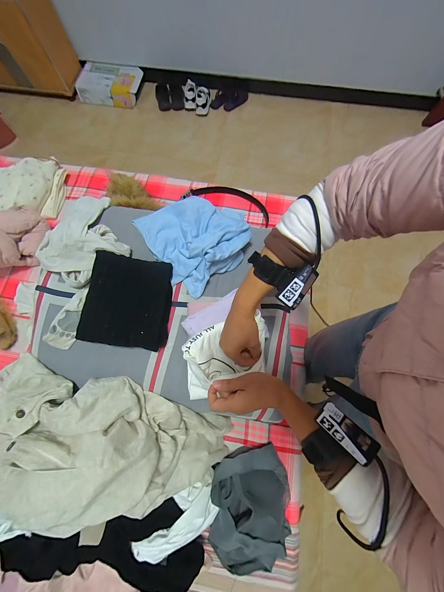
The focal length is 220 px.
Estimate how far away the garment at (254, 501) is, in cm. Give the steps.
Edges: (244, 446), (249, 574)
Real size ≈ 33.1 cm
Apparent size = √((249 − 244)² + (574 − 446)²) = 128 px
Depth = focal length × real size / apparent size = 220 × 33.1 / 128 = 56.9 cm
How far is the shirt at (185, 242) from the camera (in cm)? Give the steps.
Edges: (147, 215), (200, 297)
Real size ≈ 23.7 cm
Apparent size = √((200 − 147)² + (297 − 215)²) = 98 px
Depth = focal length × real size / apparent size = 220 × 23.7 / 98 = 53.2 cm
